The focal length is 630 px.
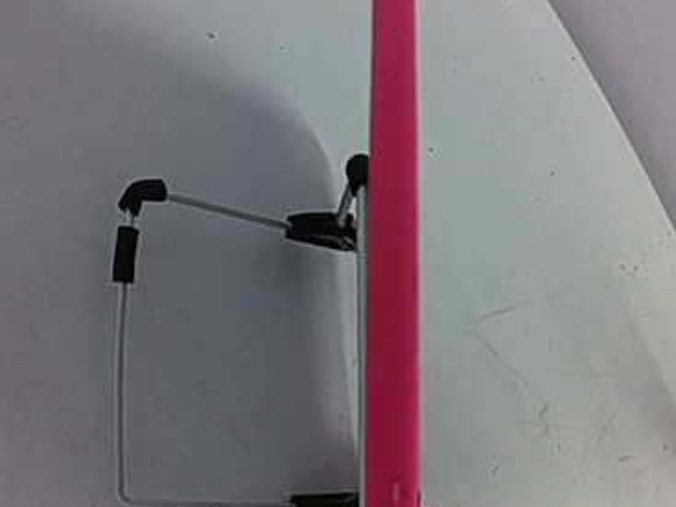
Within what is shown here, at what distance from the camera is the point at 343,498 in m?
0.333

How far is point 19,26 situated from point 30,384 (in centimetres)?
19.9

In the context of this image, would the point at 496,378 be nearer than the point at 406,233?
No

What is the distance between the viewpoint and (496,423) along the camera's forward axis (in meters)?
0.415

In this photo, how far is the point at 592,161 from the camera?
1.970ft

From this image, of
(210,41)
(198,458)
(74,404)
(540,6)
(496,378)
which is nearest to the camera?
(74,404)

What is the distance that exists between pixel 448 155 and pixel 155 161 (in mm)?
235

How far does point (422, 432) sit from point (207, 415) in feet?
0.463

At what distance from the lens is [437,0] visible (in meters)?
0.543

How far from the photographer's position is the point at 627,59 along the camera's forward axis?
26.11 inches

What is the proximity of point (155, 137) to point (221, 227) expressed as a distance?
6.5 cm

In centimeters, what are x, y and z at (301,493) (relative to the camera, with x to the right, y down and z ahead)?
(-2.1, 13.0, 32.4)

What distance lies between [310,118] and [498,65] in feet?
0.797

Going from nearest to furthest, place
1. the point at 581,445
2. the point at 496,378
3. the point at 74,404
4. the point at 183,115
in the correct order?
the point at 74,404 < the point at 183,115 < the point at 496,378 < the point at 581,445

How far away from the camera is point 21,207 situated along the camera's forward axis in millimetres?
291

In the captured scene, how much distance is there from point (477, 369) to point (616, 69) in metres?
0.457

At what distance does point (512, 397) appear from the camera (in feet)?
1.421

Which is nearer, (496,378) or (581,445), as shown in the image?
(496,378)

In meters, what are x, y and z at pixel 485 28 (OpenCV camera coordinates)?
(0.142, -0.219, 0.573)

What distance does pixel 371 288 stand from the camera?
7.2cm

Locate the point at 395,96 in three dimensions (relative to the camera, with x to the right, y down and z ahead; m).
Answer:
(0.007, -0.020, 0.077)

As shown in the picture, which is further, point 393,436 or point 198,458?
point 198,458

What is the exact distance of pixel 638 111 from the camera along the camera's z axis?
2.209ft
